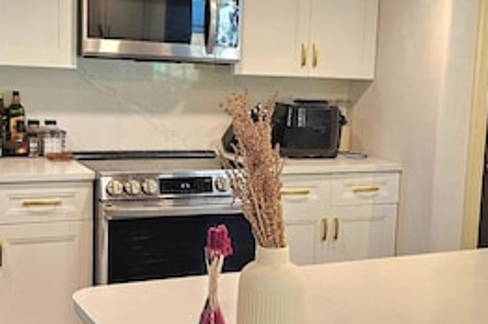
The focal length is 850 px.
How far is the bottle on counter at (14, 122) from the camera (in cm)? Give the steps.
Edge pixels: (12, 91), (17, 155)
Physical size ~ 31.1 cm
Apparent size = sqrt((17 - 12)**2 + (155 - 91)**2) = 64 px
Distance from the camera = focal length * physical size / apparent size = 850 * 31.1 / 64 = 413.0 cm
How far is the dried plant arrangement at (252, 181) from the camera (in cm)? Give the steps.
Edge pixels: (246, 94), (263, 250)
Physical size ~ 28.2 cm
Apparent size = sqrt((263 - 246)**2 + (250 - 94)**2) = 157 px
Distance from the camera = focal length * physical size / apparent size = 850 * 28.2 / 157 = 152.7 cm
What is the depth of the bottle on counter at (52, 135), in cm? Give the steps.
Edge pixels: (51, 118), (51, 157)
Physical size ~ 18.8 cm
Apparent size = 157 - 118 = 39 px
Distance from the camera = focal length * physical size / apparent size = 850 * 18.8 / 39 = 409.7 cm
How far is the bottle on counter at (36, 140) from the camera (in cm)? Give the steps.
Edge pixels: (36, 119), (35, 156)
Physical size ~ 18.1 cm
Apparent size = sqrt((36 - 35)**2 + (156 - 119)**2) = 37 px
Distance from the camera = focal length * physical size / apparent size = 850 * 18.1 / 37 = 415.8 cm
